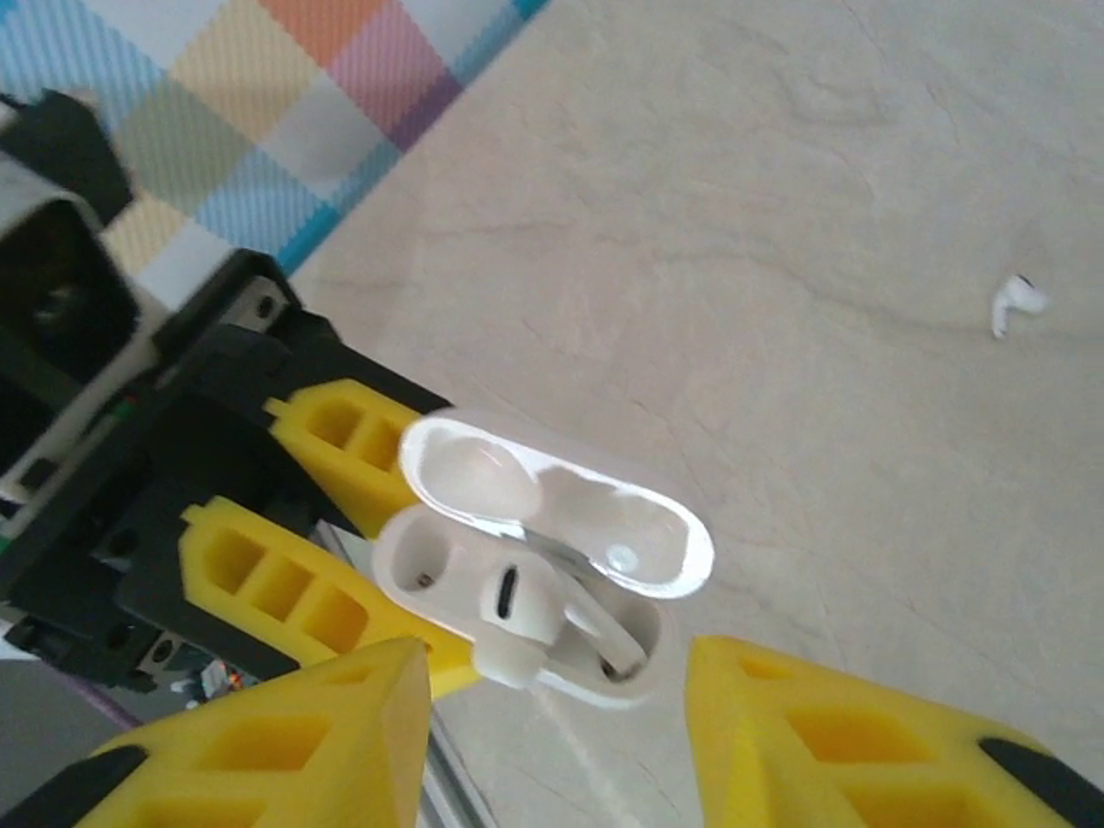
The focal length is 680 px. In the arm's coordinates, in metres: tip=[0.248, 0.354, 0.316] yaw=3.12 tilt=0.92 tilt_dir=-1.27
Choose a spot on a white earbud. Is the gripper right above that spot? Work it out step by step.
White earbud: at (1018, 294)
Where the gripper would land: (620, 676)
Gap right in the picture ~ 0.146 m
Gap up in the picture ~ 0.187 m
Picture right, in the arm's axes = (cos(yaw), sin(yaw)) = (cos(3.12), sin(3.12)) = (-1.000, 0.022)
Picture up, in the arm's axes = (-sin(yaw), cos(yaw)) = (-0.022, -1.000)
Move = gap right * picture right + gap up * picture up = 0.146 * (-1.000, 0.022) + 0.187 * (-0.022, -1.000) = (-0.150, -0.184) m
New position = tip + move = (0.248, 0.354) + (-0.150, -0.184) = (0.098, 0.170) m
Length of the move = sqrt((-0.150)**2 + (-0.184)**2) = 0.237 m
Lined up (within 0.02 m)? 0.237 >= 0.02, so no
